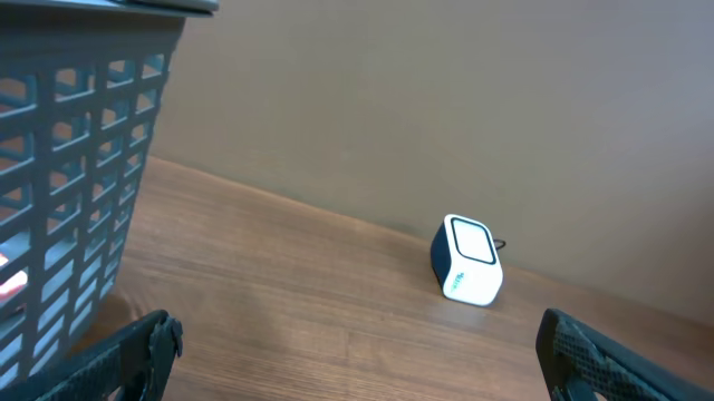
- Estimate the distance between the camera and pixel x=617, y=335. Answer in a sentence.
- The distance from the camera to pixel x=617, y=335 comes out to 625 mm.
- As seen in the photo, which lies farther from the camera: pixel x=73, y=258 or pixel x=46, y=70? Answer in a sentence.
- Checking pixel x=73, y=258 against pixel x=46, y=70, the farther from the camera turns out to be pixel x=73, y=258.
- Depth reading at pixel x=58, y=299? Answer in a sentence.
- Seen from the camera, pixel x=58, y=299 lies at a depth of 199 mm.
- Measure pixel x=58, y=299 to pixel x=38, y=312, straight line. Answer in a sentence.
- The actual distance between pixel x=58, y=299 and pixel x=38, y=312 is close to 14 mm.
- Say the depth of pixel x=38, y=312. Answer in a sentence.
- Along the camera's viewing axis, pixel x=38, y=312 is 185 mm out.
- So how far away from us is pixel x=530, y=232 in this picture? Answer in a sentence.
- Seen from the camera, pixel x=530, y=232 lies at a depth of 715 mm.
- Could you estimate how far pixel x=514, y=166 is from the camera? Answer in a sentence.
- Relative to the camera, pixel x=514, y=166 sits at a depth of 653 mm.
